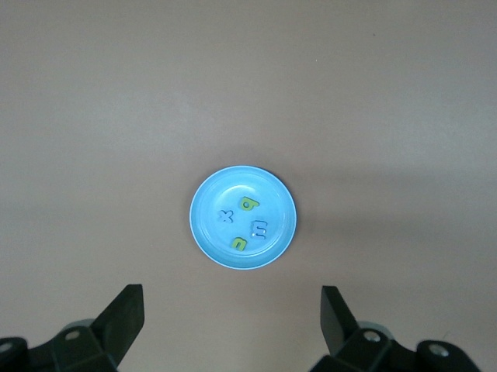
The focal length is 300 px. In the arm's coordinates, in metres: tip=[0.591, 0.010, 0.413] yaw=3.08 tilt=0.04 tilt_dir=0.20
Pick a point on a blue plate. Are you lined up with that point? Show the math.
Blue plate: pixel (205, 200)
Going straight down, the gripper lands at: (254, 200)
Gap right in the image: about -0.092 m
Gap up in the image: about 0.002 m
Image right, in the arm's axes = (cos(yaw), sin(yaw)) = (cos(3.08), sin(3.08)) = (-0.998, 0.062)
Image up, in the arm's axes = (-sin(yaw), cos(yaw)) = (-0.062, -0.998)
Move = gap right * image right + gap up * image up = -0.092 * (-0.998, 0.062) + 0.002 * (-0.062, -0.998) = (0.092, -0.008) m
Target = tip + move = (0.591, 0.010) + (0.092, -0.008) = (0.683, 0.002) m
Length of the move = sqrt(0.092^2 + (-0.008)^2) = 0.092 m
Lined up (within 0.02 m)? 0.092 >= 0.02, so no
